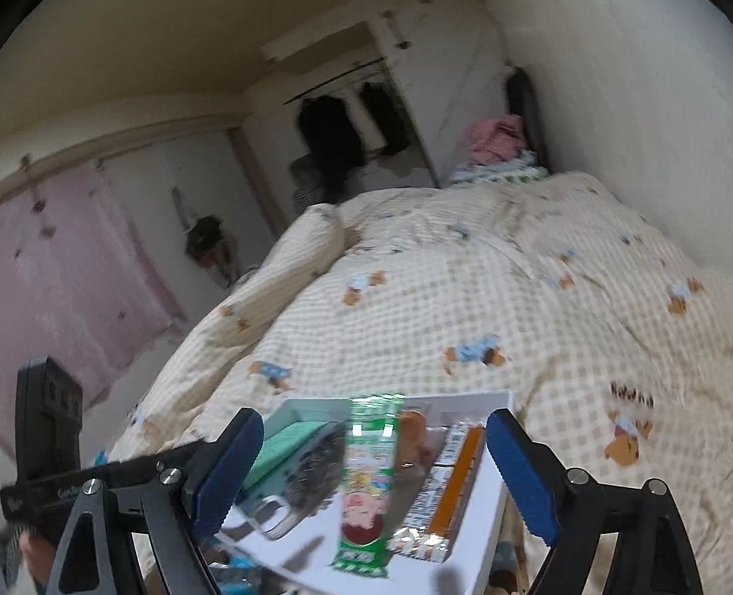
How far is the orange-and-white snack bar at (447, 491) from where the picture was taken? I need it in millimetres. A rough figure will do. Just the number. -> 182
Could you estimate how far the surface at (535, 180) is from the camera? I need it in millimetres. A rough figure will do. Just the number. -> 966
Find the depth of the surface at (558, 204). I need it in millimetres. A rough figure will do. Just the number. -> 693
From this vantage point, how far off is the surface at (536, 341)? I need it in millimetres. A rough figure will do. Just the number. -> 262
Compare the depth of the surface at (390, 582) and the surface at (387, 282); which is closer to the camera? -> surface at (390, 582)
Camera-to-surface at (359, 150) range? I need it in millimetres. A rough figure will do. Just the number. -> 2334
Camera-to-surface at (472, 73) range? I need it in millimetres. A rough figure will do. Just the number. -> 1499
